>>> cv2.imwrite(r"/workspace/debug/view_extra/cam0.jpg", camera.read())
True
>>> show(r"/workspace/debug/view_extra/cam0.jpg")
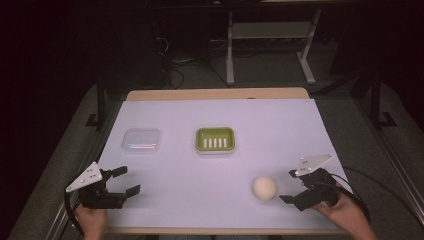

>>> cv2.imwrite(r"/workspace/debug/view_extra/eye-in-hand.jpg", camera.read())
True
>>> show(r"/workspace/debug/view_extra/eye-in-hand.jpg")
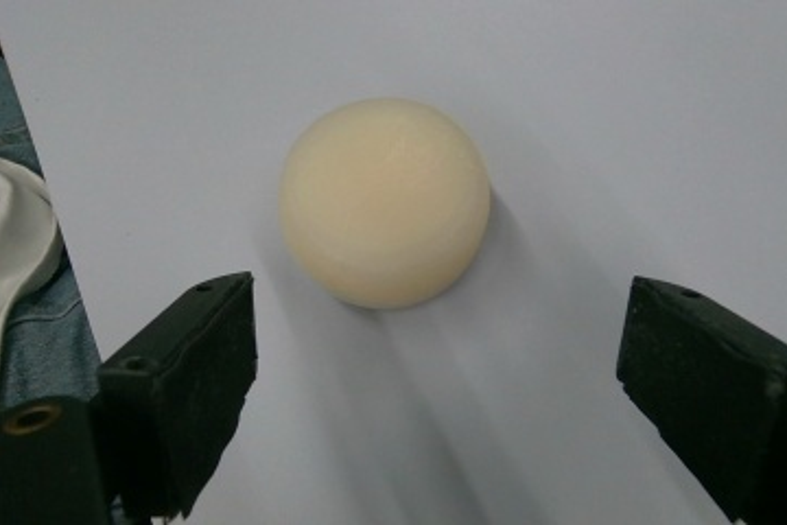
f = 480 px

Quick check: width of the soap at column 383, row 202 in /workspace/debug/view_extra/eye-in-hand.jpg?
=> Around 0.066 m across.
